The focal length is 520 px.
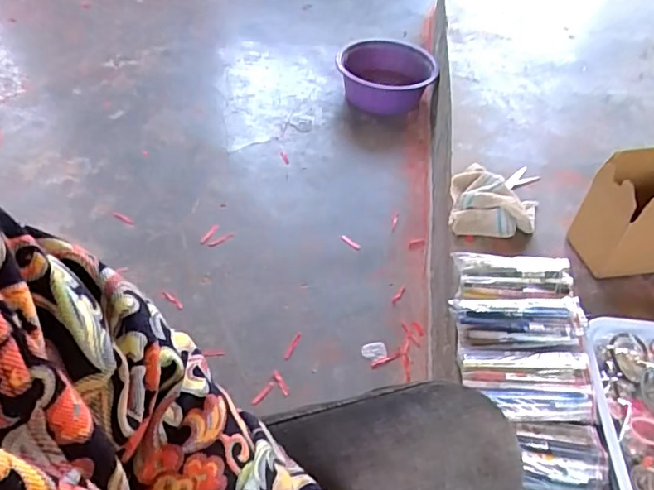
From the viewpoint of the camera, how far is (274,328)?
984 mm

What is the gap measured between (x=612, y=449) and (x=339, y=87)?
121.3cm

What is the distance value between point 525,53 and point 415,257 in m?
0.70

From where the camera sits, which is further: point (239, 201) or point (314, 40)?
point (314, 40)

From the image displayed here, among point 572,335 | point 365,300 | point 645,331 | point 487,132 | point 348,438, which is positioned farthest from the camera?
point 487,132

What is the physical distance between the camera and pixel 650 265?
0.88 meters

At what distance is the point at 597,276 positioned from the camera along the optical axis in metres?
0.86

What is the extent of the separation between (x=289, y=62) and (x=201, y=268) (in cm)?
84.0

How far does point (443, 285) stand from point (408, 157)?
0.47 meters

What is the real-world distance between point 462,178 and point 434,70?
1.835 ft

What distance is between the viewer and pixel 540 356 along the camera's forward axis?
649mm

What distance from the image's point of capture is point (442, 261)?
1.04 m

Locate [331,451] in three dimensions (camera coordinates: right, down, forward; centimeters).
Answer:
(0.4, 15.1, 38.2)

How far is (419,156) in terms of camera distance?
4.512ft

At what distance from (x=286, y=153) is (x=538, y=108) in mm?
620

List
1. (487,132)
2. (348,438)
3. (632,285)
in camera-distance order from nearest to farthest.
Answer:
(348,438)
(632,285)
(487,132)

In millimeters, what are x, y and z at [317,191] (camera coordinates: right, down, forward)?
(-24, -128, 1259)

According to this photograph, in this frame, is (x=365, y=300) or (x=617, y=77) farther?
(x=617, y=77)

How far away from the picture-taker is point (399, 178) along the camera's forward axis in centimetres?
130.7

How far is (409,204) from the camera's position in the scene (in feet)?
4.09

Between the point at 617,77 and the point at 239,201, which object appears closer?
the point at 239,201

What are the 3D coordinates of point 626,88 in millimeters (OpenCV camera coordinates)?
(765, -401, 1341)

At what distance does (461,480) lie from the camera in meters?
0.37
